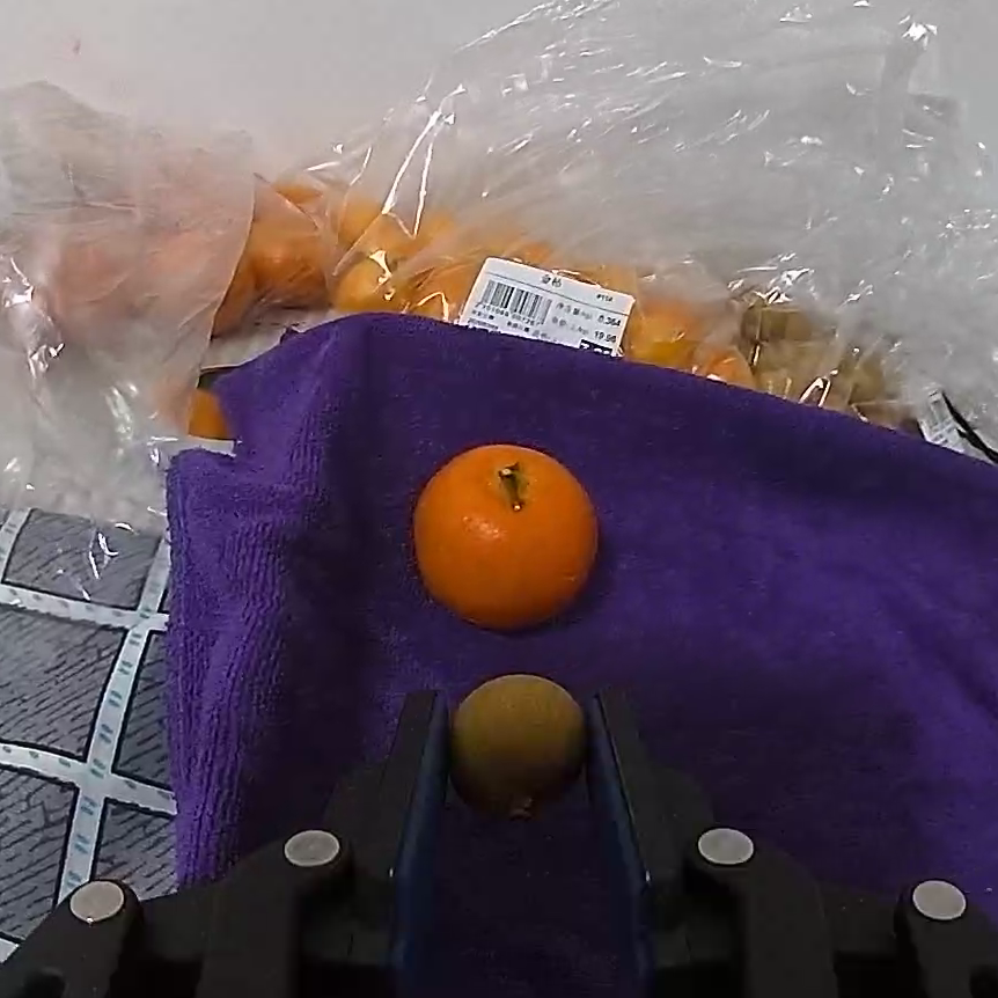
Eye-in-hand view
Operator: Does the biggest orange stretch wider than 3.3 inches?
Robot: No.
